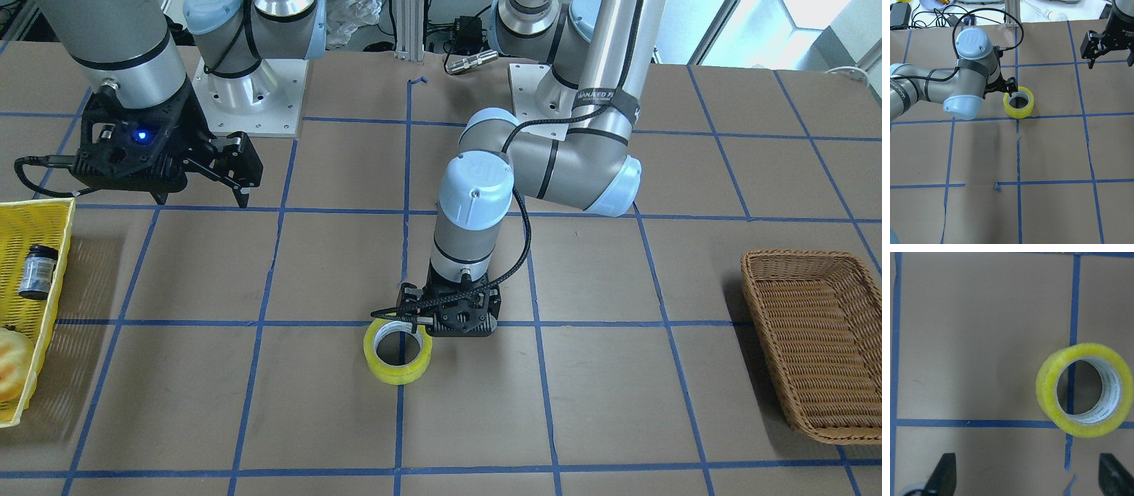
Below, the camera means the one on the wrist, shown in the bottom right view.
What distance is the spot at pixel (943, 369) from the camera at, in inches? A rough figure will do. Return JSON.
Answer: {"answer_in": 12}
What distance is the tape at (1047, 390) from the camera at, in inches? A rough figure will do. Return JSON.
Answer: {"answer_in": 10}
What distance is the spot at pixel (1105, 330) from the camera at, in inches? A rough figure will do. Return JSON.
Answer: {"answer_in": 12}
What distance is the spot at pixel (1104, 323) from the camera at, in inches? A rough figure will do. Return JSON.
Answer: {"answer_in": 12}
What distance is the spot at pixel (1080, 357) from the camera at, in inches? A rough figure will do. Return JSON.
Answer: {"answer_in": 11}
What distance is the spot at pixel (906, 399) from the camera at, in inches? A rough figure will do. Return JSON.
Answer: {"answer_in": 12}
